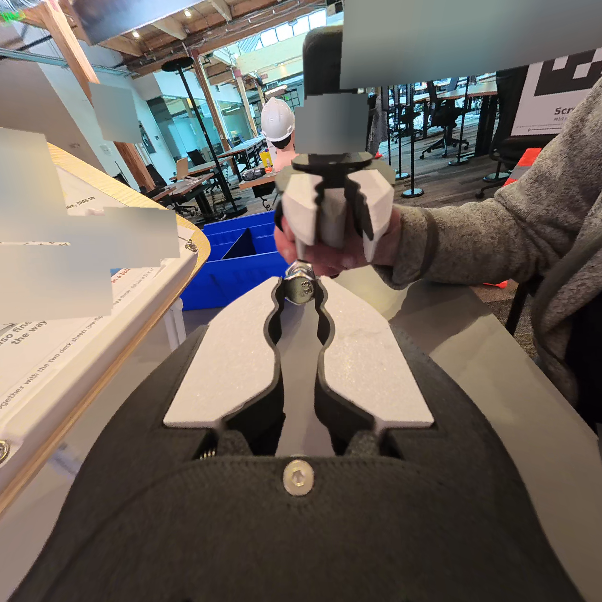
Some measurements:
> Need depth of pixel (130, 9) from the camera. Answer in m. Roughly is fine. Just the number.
3.09
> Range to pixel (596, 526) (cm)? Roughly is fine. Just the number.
16
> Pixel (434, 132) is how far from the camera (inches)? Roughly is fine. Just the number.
196
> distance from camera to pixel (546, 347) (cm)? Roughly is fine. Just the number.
27
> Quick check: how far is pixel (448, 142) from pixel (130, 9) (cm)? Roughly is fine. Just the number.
466
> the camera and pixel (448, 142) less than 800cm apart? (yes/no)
Yes
